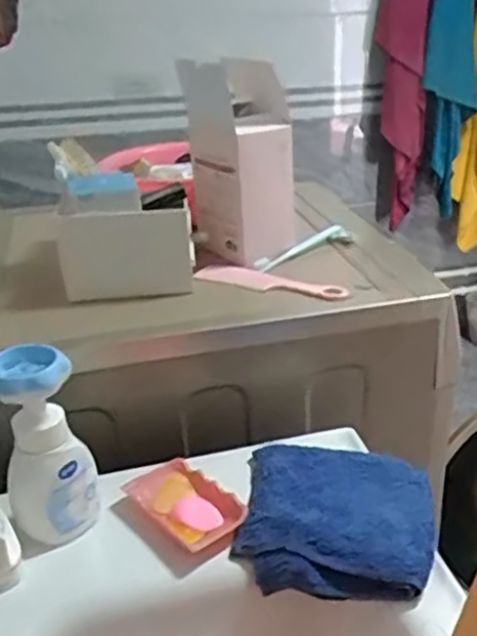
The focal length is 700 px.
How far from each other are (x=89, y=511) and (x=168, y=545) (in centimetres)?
8.6

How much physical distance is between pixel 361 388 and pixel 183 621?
1.250ft

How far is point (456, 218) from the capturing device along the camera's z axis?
2.486 meters

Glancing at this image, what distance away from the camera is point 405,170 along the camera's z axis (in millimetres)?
2324

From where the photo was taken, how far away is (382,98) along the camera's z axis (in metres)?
2.165

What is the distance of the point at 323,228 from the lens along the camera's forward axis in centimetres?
107.8

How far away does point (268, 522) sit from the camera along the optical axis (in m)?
0.652

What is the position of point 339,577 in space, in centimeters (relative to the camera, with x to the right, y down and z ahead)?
(9.0, 23.2, 60.9)

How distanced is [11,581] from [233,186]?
59.5cm

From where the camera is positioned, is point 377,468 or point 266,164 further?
point 266,164

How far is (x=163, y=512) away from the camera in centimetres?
72.0

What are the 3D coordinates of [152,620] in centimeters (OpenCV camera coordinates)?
(-7.9, 27.5, 63.2)

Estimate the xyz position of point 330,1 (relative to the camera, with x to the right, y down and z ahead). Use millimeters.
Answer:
(344, -1170, 2647)

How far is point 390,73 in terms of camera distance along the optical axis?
2.151 m

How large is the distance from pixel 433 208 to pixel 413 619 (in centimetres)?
205.8

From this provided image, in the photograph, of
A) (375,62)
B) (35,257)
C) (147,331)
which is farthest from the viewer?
(375,62)

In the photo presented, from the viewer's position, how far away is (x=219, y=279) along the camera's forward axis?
957 mm

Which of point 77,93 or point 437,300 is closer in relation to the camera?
point 437,300

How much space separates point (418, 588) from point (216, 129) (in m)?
0.643

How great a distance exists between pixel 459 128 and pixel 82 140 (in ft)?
3.915

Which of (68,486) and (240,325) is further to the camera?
(240,325)

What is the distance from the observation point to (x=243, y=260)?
0.990m

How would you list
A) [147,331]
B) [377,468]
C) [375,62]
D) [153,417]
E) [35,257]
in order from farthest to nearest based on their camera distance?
[375,62]
[35,257]
[153,417]
[147,331]
[377,468]
